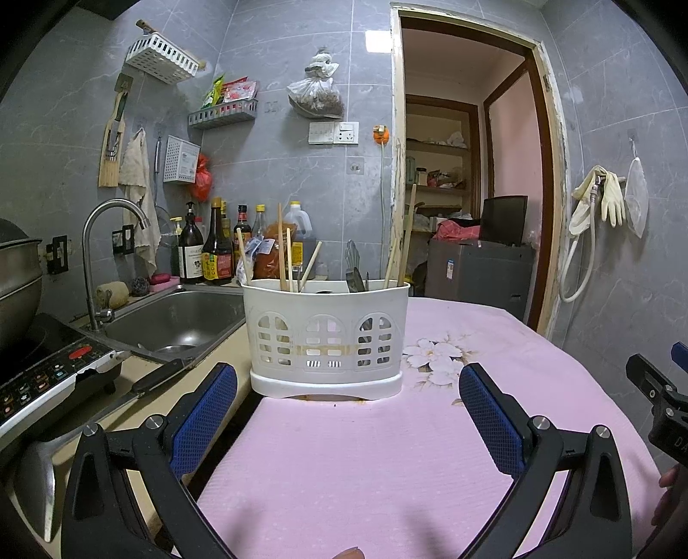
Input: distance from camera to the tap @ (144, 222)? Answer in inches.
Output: 16.0
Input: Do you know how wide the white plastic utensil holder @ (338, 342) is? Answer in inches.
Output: 6.8
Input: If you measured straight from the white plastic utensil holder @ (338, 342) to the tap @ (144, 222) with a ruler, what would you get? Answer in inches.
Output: 18.2
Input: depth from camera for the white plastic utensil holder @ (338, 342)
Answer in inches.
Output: 10.5
